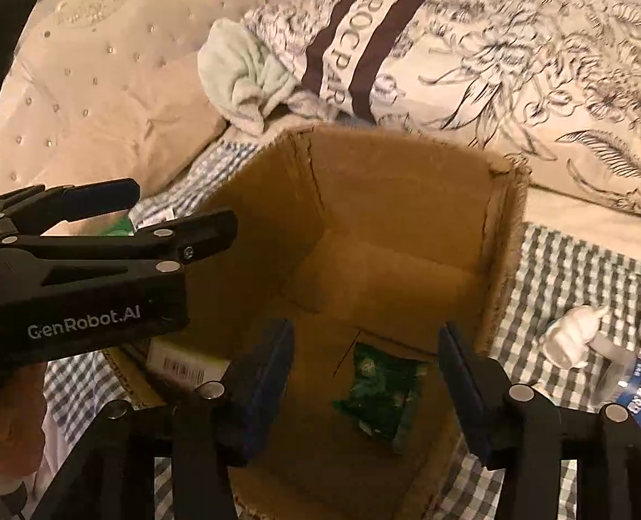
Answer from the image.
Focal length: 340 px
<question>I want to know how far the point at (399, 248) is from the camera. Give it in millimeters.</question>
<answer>371 mm</answer>
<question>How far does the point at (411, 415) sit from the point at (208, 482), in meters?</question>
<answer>0.240 m</answer>
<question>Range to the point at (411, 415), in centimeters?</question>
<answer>25.7 cm</answer>
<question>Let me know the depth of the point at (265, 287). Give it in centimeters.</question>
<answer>35.9 cm</answer>
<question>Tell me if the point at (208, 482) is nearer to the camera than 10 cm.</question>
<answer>yes</answer>
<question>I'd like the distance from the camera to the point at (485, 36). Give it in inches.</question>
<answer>13.8 in</answer>
